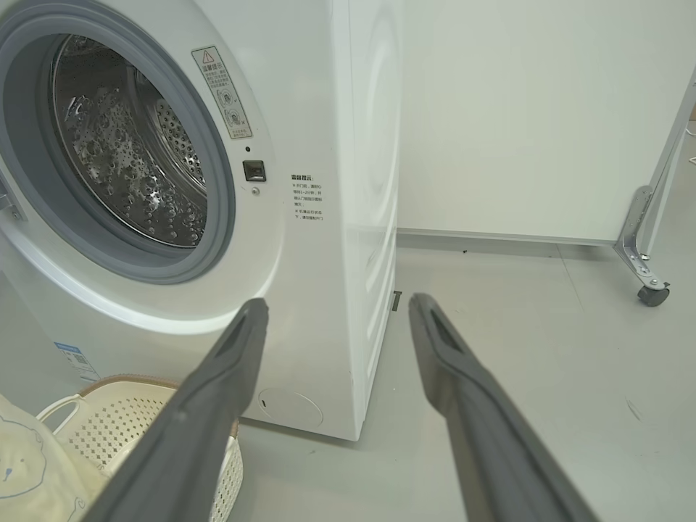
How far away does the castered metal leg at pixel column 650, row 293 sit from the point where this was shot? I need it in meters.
0.83

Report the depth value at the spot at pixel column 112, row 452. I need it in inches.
22

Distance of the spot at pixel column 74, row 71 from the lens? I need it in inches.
18

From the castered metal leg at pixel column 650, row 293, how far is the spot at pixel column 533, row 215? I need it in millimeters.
314

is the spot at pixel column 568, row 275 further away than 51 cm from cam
yes

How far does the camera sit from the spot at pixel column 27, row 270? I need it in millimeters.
528

